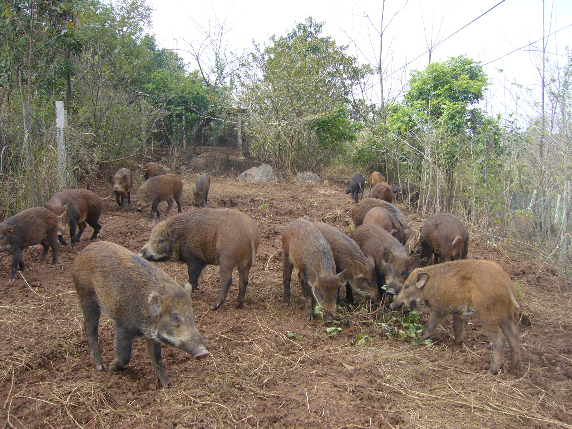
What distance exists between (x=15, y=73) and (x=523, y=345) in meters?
10.9

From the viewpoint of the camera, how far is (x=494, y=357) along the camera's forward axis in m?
3.52

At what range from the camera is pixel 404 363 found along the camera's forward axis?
11.7ft

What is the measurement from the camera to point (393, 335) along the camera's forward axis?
425 cm

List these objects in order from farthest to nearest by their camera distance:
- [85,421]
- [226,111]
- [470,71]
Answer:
[226,111] → [470,71] → [85,421]

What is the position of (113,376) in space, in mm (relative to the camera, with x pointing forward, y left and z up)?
(3164, 1448, -1364)

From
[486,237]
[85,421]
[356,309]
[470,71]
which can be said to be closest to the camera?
[85,421]

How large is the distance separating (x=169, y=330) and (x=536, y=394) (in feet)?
10.2

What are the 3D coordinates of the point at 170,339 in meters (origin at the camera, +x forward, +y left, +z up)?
(2.95, 0.91, -0.98)

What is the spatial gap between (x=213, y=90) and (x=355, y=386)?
71.0ft

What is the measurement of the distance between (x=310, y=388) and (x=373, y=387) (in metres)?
0.54

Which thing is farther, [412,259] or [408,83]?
[408,83]

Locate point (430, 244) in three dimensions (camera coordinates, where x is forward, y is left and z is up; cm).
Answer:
(621, -238, -50)

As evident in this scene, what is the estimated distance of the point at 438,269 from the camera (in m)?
4.31

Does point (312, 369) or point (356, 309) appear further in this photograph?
point (356, 309)

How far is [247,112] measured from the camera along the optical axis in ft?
61.2

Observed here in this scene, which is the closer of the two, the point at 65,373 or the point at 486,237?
the point at 65,373

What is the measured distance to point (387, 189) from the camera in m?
10.2

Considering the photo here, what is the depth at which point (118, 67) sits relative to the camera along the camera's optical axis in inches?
468

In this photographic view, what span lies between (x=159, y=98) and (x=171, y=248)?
49.2 feet

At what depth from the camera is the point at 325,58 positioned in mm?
17656

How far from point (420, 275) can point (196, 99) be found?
1840 cm

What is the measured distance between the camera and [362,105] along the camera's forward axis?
14.2 metres
